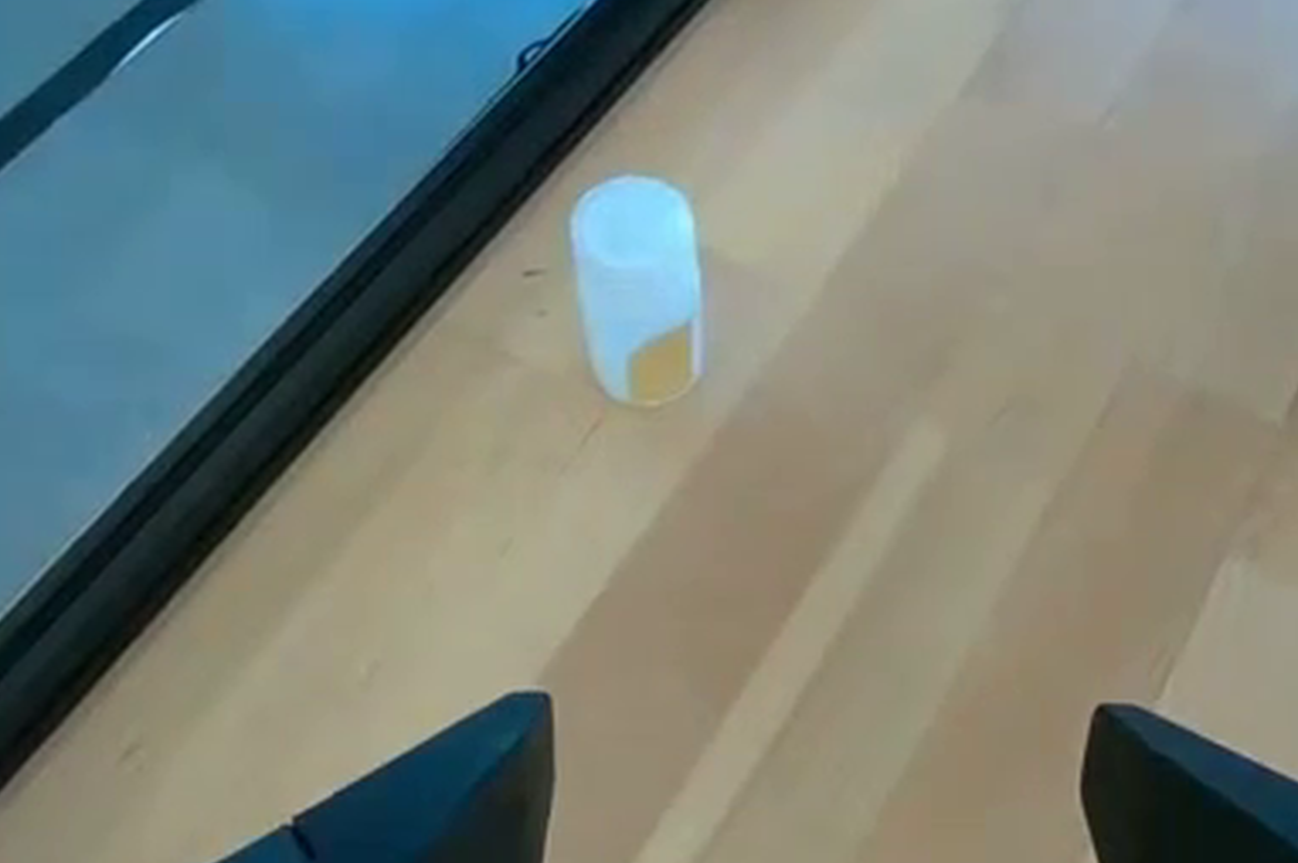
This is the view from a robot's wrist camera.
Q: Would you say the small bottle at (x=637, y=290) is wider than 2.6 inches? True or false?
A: false
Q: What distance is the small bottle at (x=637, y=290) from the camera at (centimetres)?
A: about 28.1 centimetres
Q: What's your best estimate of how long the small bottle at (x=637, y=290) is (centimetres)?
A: about 6.5 centimetres
